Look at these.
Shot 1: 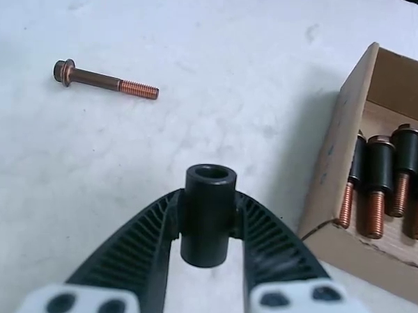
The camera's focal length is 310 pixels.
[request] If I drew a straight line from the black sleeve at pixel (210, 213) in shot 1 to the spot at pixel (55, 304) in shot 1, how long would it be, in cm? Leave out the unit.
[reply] 6.2
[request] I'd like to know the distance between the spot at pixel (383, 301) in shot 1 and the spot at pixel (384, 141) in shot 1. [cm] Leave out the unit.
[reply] 10.2
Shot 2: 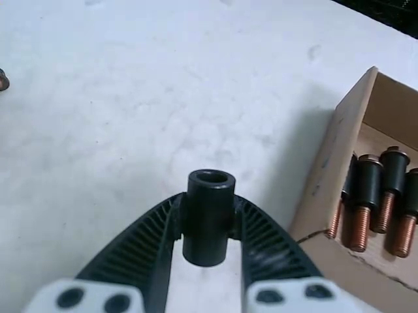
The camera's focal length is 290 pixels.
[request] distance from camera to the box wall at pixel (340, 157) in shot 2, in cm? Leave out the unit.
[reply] 18.6
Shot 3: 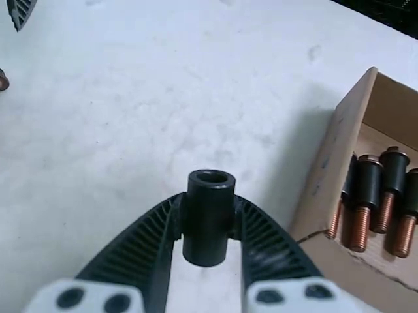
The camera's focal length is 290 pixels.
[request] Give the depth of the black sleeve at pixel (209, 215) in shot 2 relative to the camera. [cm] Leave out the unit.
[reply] 12.0
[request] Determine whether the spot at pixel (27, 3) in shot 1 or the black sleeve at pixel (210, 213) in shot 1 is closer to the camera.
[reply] black sleeve at pixel (210, 213) in shot 1
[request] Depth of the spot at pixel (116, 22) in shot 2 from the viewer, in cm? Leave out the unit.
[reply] 27.0
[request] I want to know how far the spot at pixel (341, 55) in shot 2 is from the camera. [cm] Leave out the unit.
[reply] 31.2
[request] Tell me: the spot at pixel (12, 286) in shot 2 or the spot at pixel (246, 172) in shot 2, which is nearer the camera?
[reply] spot at pixel (12, 286) in shot 2
